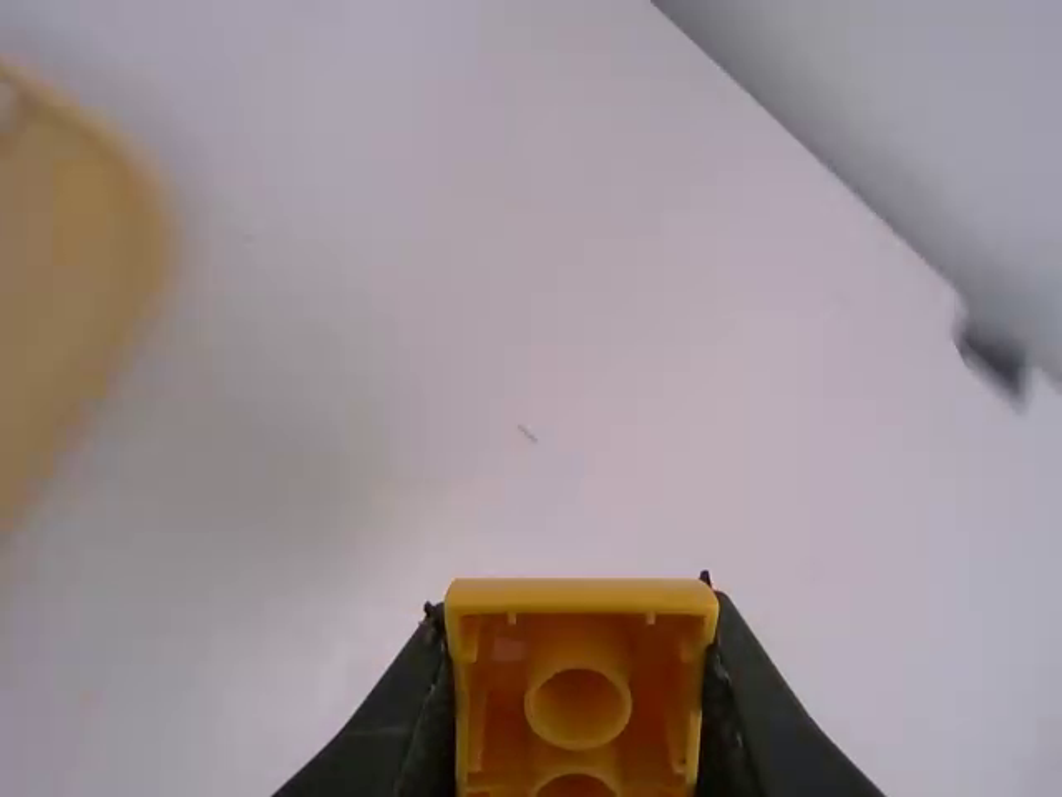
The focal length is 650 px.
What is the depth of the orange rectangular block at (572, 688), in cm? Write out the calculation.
True size ≈ 2.9 cm
Endpoints: (455, 688), (701, 688)
Apparent size = 701 - 455 = 246 px
Distance from the camera = focal length × true size / apparent size = 650 × 2.9 / 246 = 7.7 cm
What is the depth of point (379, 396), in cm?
20.6
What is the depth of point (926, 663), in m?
0.317
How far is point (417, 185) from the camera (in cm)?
21.4
